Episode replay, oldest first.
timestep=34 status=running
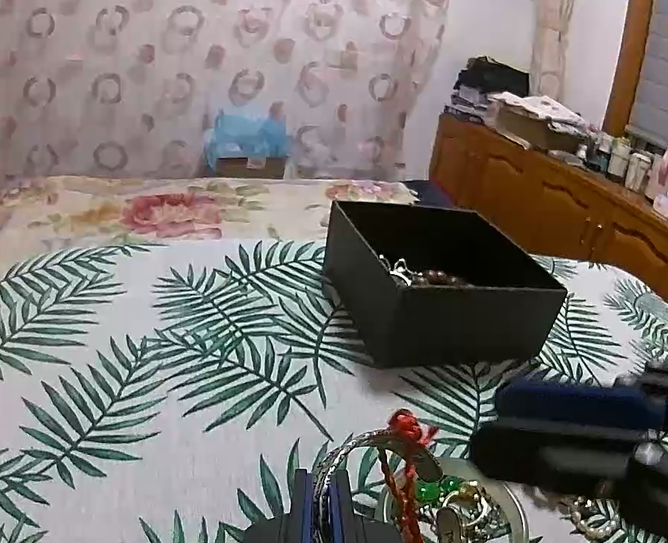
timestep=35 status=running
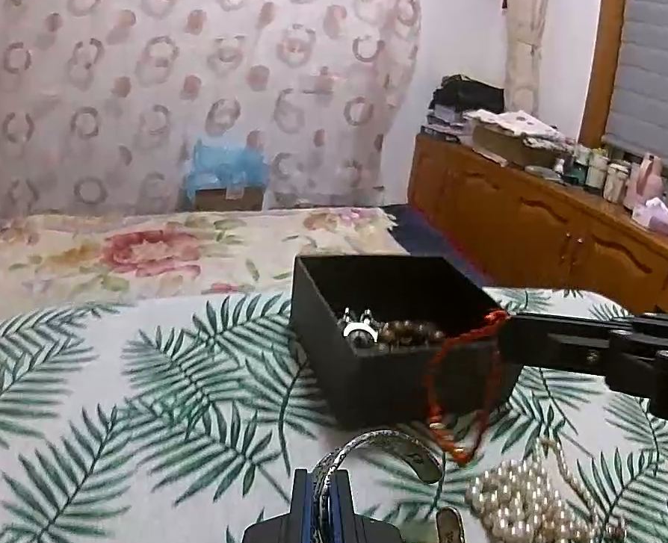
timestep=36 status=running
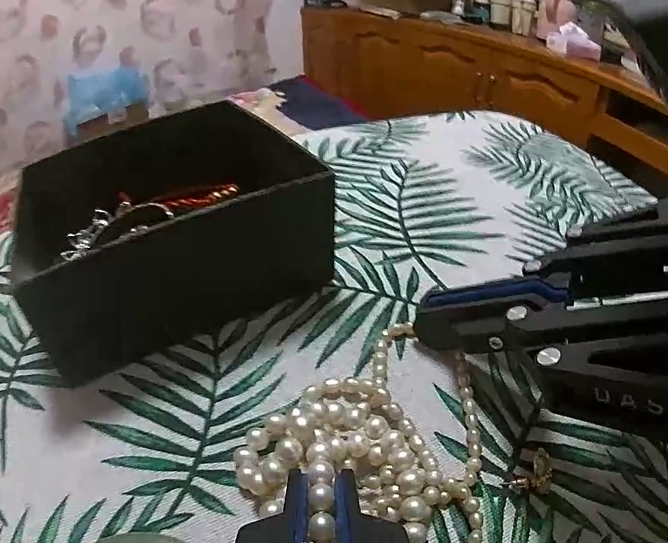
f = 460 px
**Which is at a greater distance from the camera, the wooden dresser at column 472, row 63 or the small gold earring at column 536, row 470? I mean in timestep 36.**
the wooden dresser

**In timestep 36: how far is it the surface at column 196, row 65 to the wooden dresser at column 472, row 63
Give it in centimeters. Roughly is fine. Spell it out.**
one hundred nineteen centimetres

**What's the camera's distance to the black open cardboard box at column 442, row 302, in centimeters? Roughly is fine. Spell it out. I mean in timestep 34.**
twenty-five centimetres

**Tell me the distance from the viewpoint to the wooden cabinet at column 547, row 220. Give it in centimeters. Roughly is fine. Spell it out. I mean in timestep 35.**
one hundred fifty-nine centimetres

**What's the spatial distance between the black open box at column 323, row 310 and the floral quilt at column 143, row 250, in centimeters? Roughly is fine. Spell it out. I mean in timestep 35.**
one hundred centimetres

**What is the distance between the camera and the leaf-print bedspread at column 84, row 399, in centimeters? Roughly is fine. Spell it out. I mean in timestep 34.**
twenty-one centimetres

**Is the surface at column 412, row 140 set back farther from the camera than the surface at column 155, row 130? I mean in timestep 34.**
yes

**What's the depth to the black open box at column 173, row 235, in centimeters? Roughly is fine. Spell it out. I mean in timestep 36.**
fifteen centimetres

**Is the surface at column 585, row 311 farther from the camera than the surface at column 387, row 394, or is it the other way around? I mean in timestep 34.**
the surface at column 585, row 311

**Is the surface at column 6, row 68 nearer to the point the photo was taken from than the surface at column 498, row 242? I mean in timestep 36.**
no

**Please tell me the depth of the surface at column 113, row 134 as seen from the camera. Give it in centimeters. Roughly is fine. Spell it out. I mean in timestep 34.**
one hundred eighty-five centimetres

